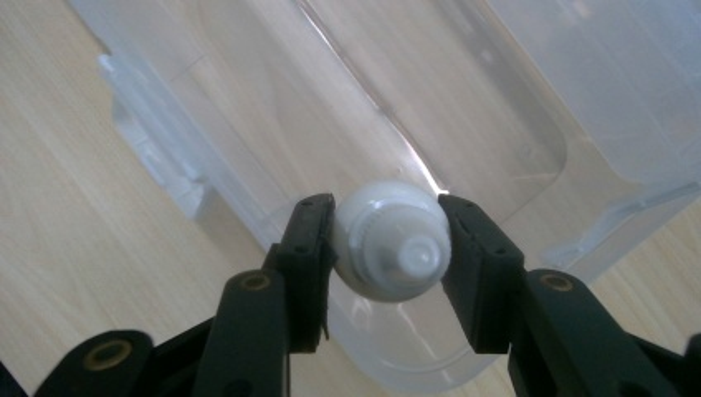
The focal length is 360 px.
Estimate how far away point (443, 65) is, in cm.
24.3
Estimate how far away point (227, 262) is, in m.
0.240
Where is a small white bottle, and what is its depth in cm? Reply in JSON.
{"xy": [391, 224], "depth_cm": 8.2}
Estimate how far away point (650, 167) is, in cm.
24.7
